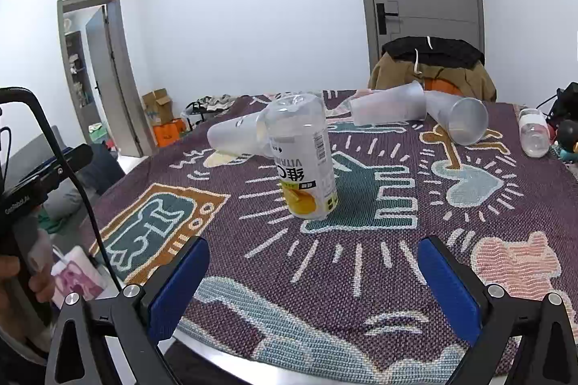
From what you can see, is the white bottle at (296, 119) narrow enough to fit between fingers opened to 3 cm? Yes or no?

No

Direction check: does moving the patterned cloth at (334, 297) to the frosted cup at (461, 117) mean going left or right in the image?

right

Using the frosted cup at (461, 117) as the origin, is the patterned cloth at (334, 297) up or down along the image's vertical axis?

down

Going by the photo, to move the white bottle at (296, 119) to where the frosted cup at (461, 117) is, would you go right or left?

right

